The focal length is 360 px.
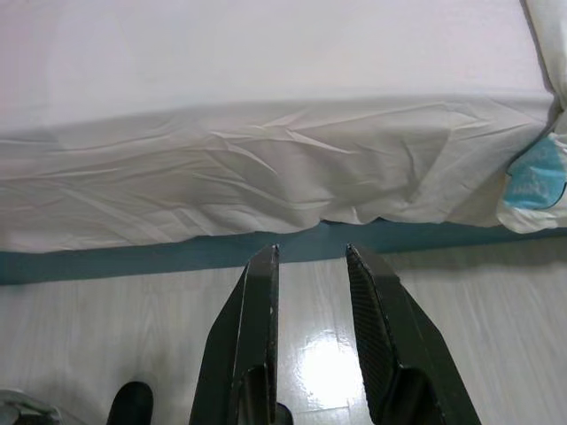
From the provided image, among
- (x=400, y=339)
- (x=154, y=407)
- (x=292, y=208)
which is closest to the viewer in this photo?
(x=400, y=339)

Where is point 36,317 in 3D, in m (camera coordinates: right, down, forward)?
(-0.474, 0.210, 0.676)

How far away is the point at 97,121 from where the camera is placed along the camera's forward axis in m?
0.350

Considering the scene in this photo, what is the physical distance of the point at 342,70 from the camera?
37.5 cm

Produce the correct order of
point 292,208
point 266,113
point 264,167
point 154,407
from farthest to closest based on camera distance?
point 154,407, point 292,208, point 264,167, point 266,113

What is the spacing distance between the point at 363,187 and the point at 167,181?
242 millimetres

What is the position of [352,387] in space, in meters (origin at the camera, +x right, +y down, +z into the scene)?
(0.119, 0.331, 0.656)

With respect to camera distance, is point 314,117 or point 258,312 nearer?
point 258,312

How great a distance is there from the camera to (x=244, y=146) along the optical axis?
375 millimetres

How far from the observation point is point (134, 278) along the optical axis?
71.8cm

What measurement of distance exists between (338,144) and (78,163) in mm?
276

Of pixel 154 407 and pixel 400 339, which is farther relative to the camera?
pixel 154 407

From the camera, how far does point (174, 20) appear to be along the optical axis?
0.412m

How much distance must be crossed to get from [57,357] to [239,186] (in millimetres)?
516

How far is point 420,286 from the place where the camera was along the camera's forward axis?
747 mm

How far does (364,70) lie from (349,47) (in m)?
0.039

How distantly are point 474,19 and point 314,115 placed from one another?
241mm

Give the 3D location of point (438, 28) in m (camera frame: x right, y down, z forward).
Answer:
(0.176, -0.206, 0.416)

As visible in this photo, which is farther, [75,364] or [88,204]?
[75,364]

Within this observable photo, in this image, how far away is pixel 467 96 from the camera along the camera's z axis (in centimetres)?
37.6

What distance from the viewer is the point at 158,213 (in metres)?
0.481

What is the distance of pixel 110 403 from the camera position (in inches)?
24.66

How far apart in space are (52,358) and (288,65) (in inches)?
26.04
